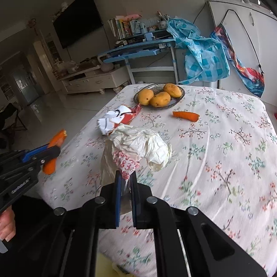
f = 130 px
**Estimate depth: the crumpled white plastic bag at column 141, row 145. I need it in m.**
~0.122 metres.

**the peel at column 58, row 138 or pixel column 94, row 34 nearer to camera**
The peel at column 58, row 138.

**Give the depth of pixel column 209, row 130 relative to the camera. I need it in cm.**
~24.0 centimetres.

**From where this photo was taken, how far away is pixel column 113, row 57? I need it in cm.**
~104.5 centimetres.

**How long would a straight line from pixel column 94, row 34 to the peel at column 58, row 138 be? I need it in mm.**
~2007 millimetres.

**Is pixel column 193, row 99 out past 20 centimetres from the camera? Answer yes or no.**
Yes.

